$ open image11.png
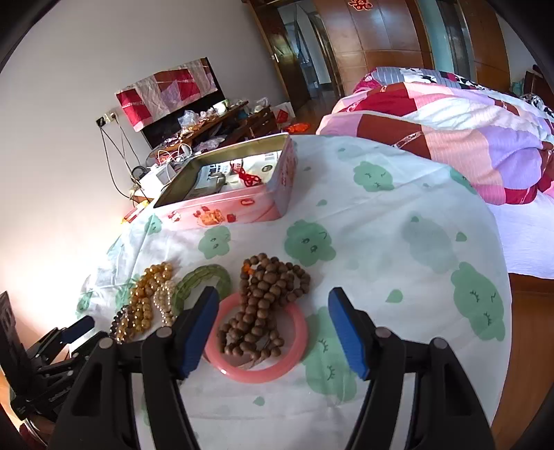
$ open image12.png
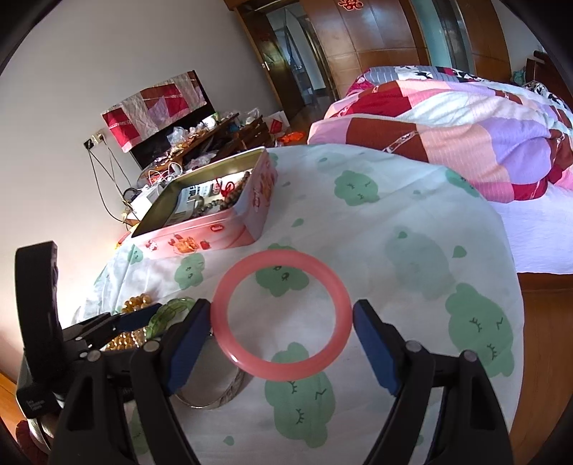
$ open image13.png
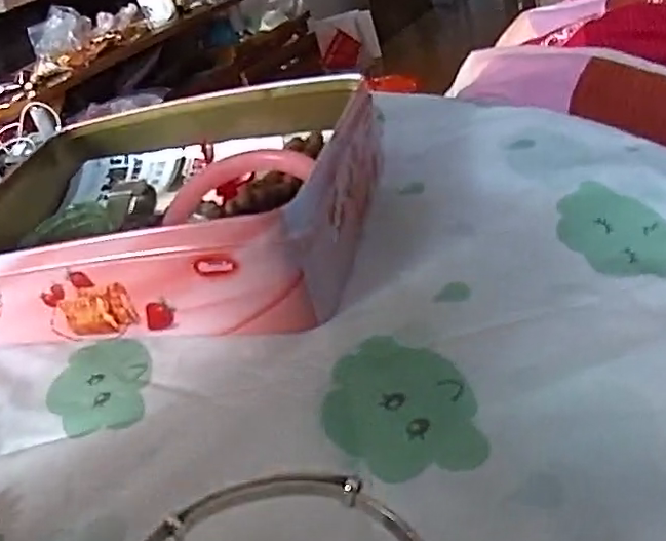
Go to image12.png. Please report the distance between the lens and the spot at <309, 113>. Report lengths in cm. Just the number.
283.8
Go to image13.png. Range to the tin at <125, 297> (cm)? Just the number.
23.0
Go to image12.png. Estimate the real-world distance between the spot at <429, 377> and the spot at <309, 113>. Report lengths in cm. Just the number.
345.4
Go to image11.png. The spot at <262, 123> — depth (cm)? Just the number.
174.2
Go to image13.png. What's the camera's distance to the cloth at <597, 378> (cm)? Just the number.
16.9
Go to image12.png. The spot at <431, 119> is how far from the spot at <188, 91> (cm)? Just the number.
176.5
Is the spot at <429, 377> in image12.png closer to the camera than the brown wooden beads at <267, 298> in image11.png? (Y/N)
Y.
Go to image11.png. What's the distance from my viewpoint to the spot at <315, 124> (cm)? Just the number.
214.3
